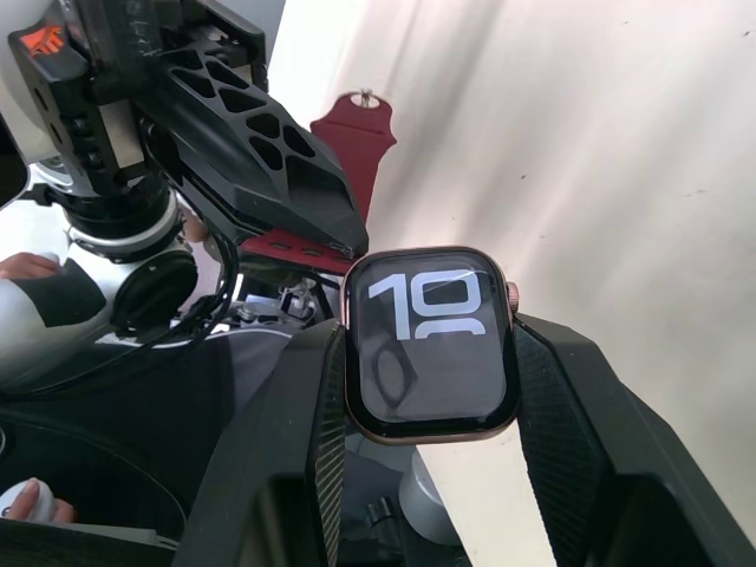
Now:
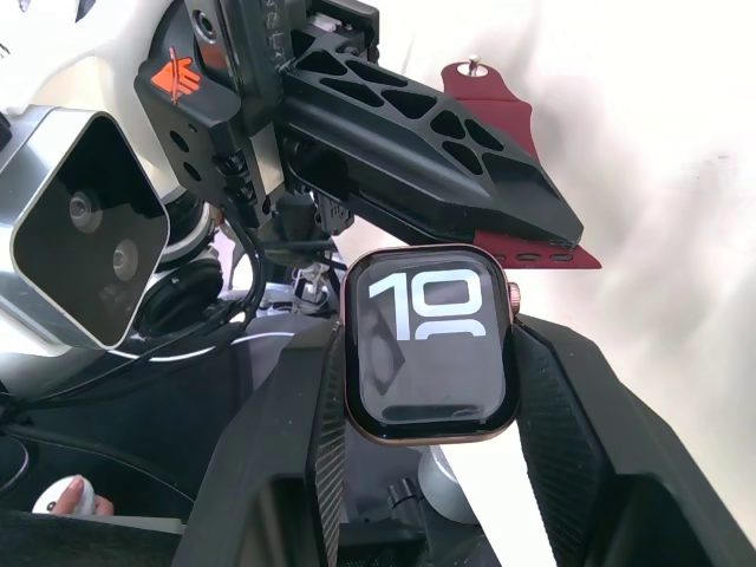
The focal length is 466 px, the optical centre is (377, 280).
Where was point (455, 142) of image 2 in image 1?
moved
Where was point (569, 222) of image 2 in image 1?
moved
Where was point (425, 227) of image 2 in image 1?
moved
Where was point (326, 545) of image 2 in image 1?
on the gripper
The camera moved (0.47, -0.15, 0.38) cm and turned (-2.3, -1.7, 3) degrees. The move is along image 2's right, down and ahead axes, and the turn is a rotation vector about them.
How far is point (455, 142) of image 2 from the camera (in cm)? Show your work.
Same point in image 1: it moved, so can't triangulate
Depth by eye ≈ 10.1 cm
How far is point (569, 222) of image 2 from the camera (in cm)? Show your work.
Same point in image 1: it moved, so can't triangulate
Depth by eye ≈ 10.9 cm
